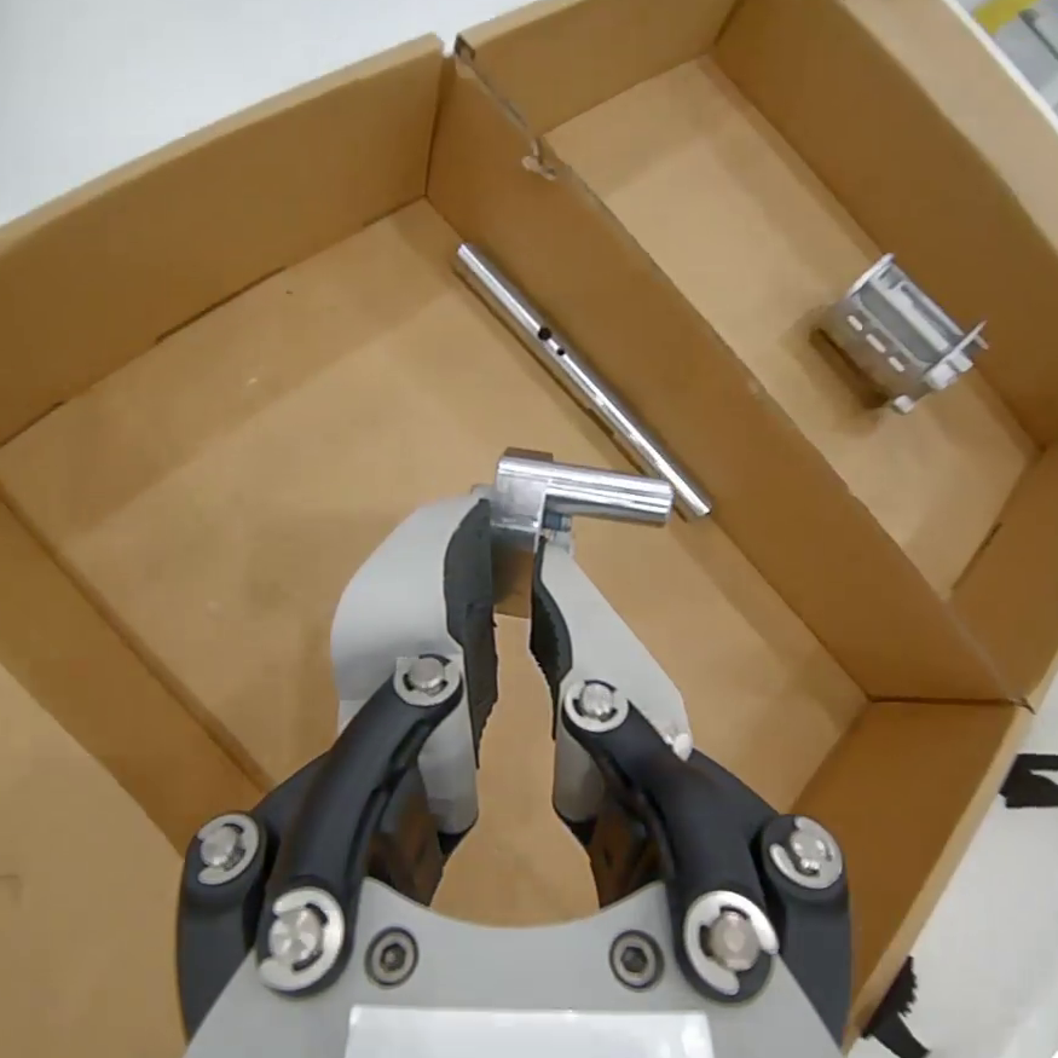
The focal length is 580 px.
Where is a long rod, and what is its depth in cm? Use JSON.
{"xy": [582, 377], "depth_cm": 24.0}
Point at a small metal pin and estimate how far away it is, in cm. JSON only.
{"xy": [582, 501], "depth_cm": 13.1}
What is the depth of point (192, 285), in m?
0.20
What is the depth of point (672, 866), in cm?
6.9
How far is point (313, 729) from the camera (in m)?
0.20
